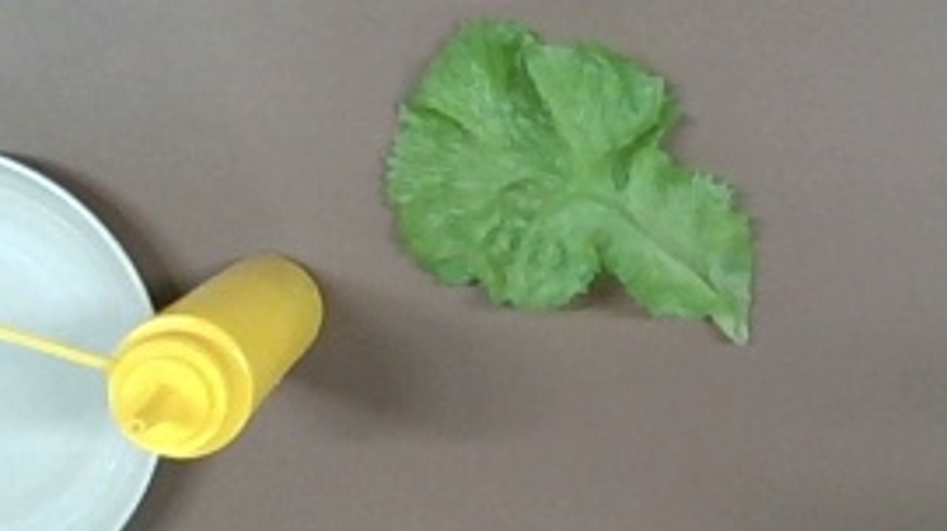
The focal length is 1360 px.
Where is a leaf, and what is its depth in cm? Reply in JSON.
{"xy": [536, 179], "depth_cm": 55.2}
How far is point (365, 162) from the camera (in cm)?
56.7
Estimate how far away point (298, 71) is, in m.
0.563
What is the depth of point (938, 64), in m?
0.558
